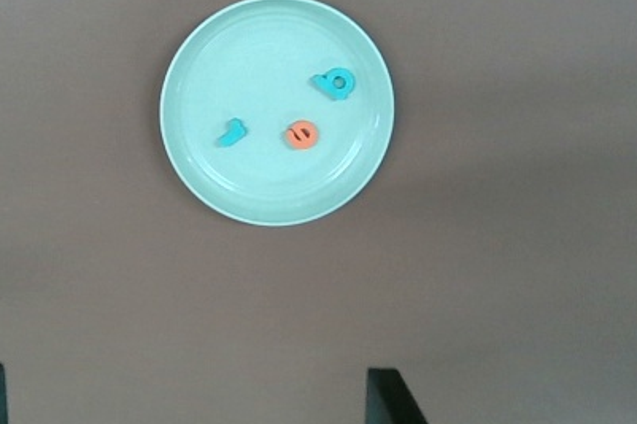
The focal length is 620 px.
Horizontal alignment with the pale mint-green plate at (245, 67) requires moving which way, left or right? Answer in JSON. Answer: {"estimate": "right"}
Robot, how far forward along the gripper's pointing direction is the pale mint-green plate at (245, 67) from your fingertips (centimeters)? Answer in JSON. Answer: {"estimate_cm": 38.1}
